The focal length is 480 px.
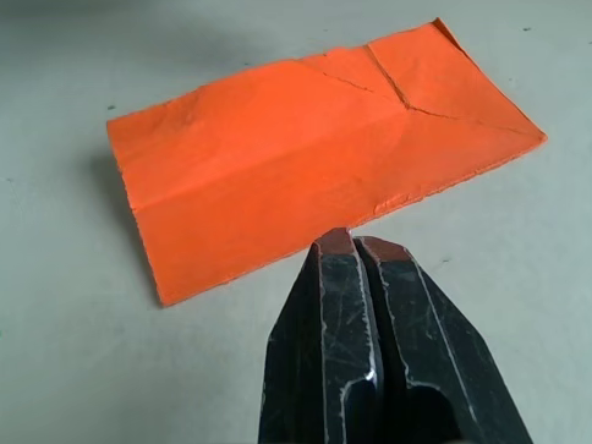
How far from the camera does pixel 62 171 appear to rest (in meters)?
0.19

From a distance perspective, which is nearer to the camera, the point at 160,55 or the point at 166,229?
the point at 166,229

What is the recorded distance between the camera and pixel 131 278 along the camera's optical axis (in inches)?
6.11

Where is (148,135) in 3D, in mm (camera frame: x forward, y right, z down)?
(174, -53, -32)

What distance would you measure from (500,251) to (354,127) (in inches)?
2.72

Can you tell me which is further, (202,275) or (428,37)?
(428,37)

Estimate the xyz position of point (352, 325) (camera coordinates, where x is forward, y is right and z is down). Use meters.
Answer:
(0.066, 0.008, 0.014)

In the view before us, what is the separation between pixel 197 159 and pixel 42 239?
59mm

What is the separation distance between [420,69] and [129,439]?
16.8cm

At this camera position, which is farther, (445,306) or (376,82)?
(376,82)

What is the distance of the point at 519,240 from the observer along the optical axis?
0.14 m

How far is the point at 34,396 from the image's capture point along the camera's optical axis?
0.13 metres

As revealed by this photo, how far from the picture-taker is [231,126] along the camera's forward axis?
17.4cm

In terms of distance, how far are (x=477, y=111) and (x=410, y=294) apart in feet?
0.44

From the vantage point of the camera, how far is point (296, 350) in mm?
67

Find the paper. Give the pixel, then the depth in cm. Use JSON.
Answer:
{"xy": [310, 157], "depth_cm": 17.2}

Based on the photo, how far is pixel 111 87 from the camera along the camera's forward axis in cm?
21.5

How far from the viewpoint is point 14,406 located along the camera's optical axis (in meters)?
0.13
